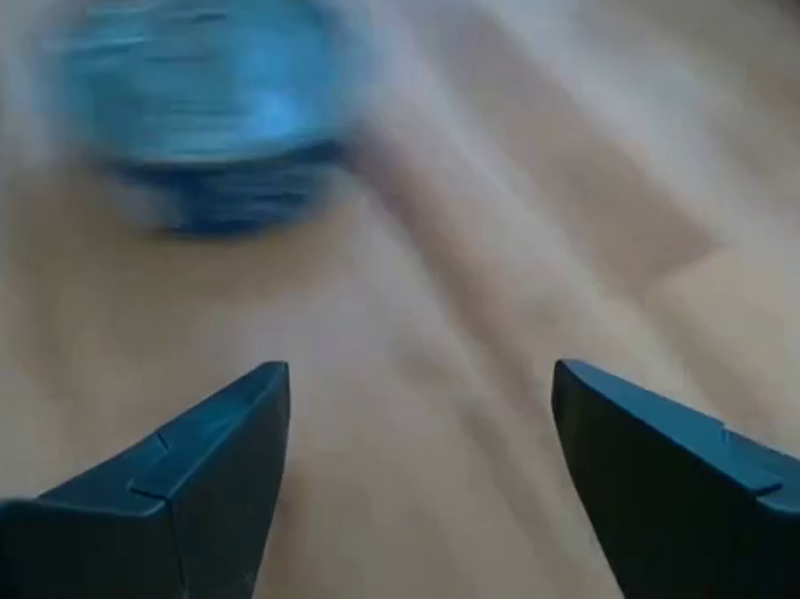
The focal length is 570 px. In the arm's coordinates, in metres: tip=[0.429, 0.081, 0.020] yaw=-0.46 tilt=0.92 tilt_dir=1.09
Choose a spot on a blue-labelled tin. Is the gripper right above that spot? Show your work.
Blue-labelled tin: at (201, 58)
Where the gripper would land: (417, 430)
Offset right in the image ≈ -0.058 m
Offset up in the image ≈ 0.093 m
Image right, in the arm's axes = (cos(yaw), sin(yaw)) = (cos(-0.46), sin(-0.46)) = (0.896, -0.444)
Image up, in the arm's axes = (-sin(yaw), cos(yaw)) = (0.444, 0.896)
Move = offset right × image right + offset up × image up = -0.058 × (0.896, -0.444) + 0.093 × (0.444, 0.896) = (-0.011, 0.109) m
New position = tip + move = (0.429, 0.081) + (-0.011, 0.109) = (0.418, 0.190) m
Length of the move = √((-0.011)² + 0.109²) = 0.110 m
Lined up (within 0.02 m)? 0.110 ≥ 0.02, so no
